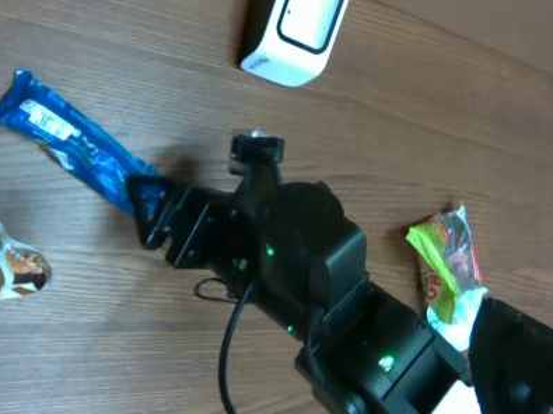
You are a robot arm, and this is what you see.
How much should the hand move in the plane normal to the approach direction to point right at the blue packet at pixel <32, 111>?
left: 16.8 cm, down: 6.2 cm

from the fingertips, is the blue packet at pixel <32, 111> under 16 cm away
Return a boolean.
false

